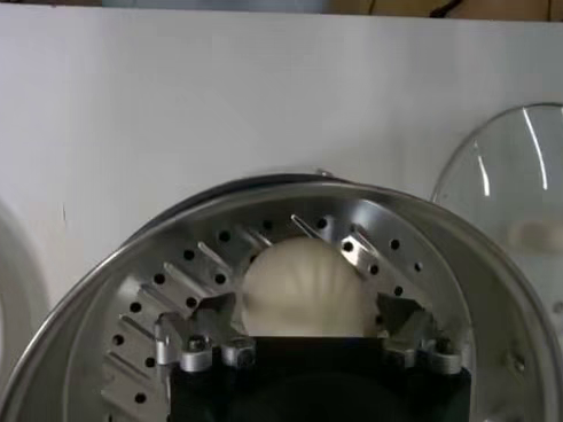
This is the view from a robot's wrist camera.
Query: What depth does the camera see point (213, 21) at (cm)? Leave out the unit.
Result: 35.8
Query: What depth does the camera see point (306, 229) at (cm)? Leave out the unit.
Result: 24.4
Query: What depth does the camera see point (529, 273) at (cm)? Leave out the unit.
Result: 43.8
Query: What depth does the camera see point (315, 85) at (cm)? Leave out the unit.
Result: 37.9
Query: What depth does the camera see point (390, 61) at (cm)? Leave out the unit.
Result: 38.9
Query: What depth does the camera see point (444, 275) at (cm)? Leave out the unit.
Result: 26.4
